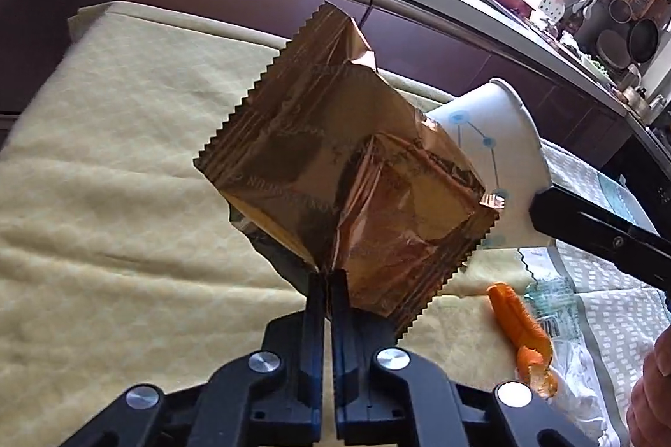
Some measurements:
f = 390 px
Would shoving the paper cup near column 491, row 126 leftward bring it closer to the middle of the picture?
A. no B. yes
B

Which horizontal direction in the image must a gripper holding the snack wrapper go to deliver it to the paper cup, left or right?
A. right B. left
A

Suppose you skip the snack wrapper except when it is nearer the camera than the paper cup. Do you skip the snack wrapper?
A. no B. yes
A

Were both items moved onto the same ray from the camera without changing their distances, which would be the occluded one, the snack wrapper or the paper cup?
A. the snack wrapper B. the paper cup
B

